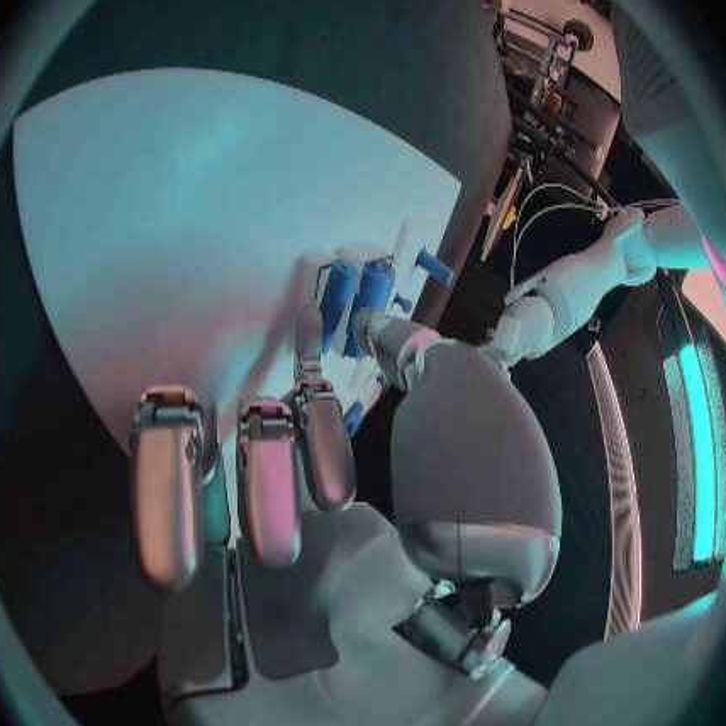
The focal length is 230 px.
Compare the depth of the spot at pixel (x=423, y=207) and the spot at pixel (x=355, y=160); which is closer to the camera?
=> the spot at pixel (x=355, y=160)
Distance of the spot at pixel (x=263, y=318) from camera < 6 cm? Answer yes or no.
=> no
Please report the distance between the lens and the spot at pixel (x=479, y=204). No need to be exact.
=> around 45 cm
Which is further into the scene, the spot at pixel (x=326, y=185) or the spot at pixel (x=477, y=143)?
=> the spot at pixel (x=477, y=143)
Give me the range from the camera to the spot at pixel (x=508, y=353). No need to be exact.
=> around 35 cm
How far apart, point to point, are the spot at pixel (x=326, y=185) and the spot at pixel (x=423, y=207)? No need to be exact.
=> around 15 cm
